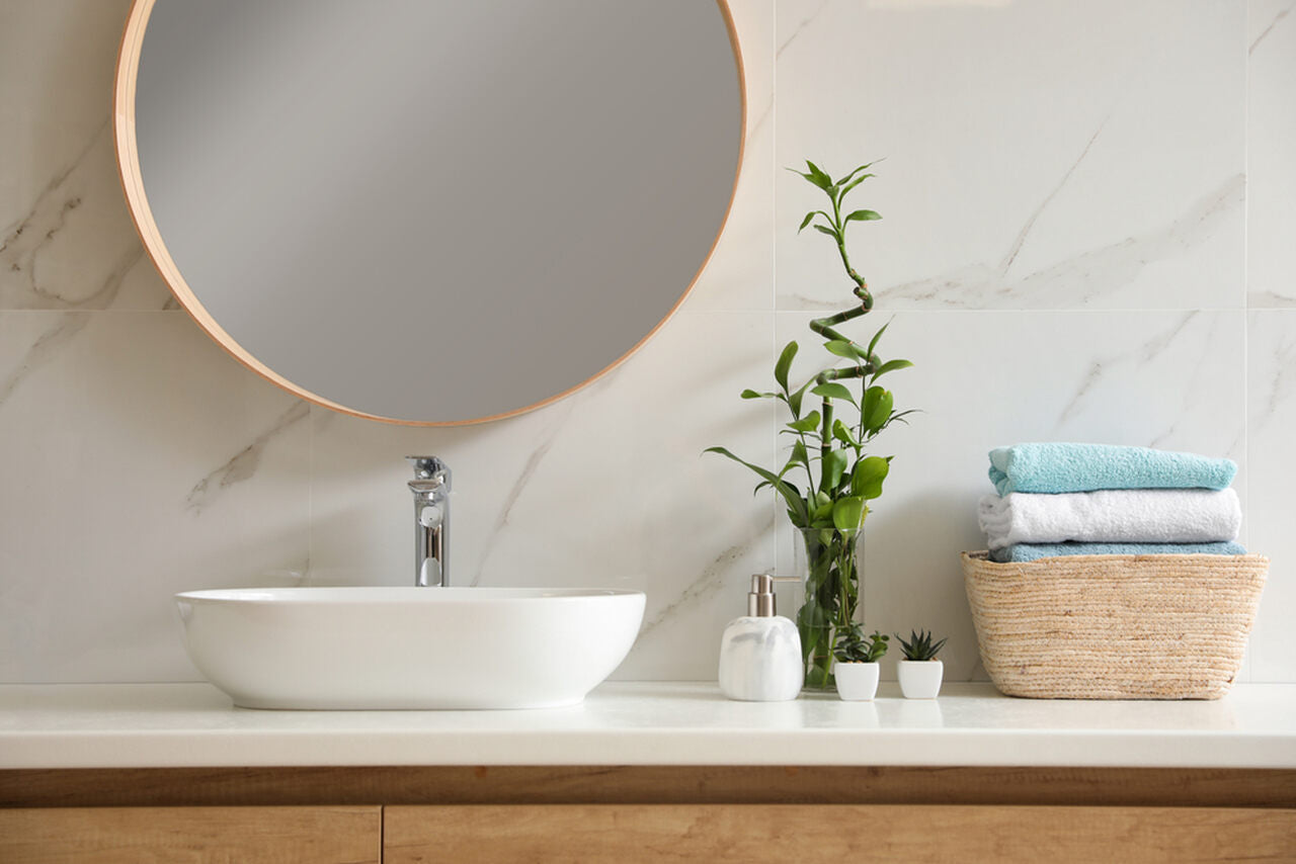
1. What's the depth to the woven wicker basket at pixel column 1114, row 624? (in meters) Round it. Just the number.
1.9
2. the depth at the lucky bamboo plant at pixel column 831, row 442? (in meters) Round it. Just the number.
2.1
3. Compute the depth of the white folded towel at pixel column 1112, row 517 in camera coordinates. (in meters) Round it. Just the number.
2.0
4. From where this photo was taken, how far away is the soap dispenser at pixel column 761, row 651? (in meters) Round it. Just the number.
1.9
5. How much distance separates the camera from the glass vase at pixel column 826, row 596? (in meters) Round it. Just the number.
2.0
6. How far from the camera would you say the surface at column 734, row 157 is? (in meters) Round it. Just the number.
2.1
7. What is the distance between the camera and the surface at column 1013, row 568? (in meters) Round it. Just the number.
1.9
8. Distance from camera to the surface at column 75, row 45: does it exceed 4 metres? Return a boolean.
false
